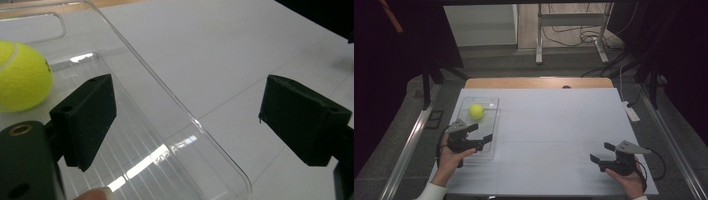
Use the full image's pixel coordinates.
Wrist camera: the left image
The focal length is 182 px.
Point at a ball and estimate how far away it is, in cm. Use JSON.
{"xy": [20, 77], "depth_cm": 15.4}
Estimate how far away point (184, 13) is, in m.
0.406
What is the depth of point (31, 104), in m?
0.172
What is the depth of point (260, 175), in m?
0.197
